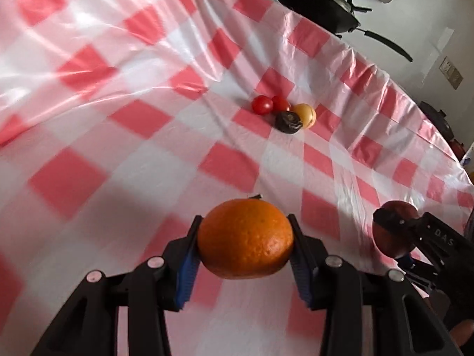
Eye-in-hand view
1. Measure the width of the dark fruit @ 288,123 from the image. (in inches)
Roughly 1.7 in
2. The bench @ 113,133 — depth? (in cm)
Roughly 18.0 cm
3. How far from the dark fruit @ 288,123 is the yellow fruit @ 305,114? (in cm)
Roughly 4.5 cm
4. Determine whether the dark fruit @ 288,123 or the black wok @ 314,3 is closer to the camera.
The dark fruit
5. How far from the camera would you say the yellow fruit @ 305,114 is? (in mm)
Roughly 340 mm
